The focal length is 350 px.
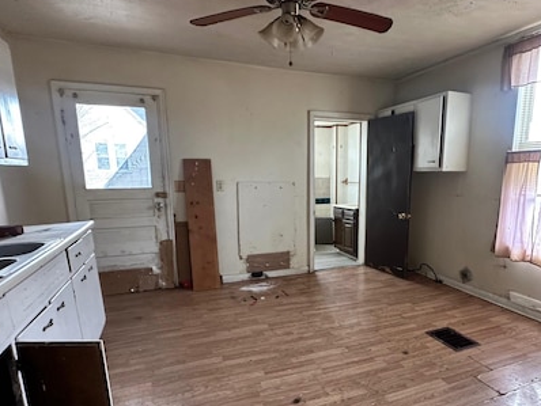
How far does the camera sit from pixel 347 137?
588cm

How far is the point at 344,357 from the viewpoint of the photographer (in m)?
2.36

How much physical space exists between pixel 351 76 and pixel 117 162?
2.98 m

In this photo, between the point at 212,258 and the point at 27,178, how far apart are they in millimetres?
1887

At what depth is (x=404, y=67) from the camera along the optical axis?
4.18 meters

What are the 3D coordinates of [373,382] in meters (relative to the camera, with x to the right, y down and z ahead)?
(0.66, 1.14, 2.04)

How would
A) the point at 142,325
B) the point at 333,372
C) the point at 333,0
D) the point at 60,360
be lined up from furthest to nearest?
the point at 142,325 > the point at 333,0 > the point at 333,372 > the point at 60,360

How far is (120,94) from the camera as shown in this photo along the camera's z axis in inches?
158

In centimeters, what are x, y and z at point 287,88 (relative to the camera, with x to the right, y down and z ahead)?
(26, -136, 444)

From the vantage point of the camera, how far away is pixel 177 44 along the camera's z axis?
3757 mm

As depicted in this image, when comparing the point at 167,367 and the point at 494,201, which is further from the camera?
the point at 494,201

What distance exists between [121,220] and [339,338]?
2680 mm

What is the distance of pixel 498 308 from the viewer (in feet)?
9.92

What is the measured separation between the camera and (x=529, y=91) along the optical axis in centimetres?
290

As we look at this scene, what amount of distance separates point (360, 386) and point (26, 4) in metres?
3.62

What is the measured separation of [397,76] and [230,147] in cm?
240

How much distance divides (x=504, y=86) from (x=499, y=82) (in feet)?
0.43

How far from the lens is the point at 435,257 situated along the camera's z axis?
4039 mm

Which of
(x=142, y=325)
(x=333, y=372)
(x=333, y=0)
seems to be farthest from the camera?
(x=142, y=325)

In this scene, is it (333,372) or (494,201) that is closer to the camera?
(333,372)

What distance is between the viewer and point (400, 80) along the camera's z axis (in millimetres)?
4728

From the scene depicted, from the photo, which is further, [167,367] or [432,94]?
[432,94]

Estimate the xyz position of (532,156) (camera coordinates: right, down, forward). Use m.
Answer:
(2.28, -0.40, 2.76)
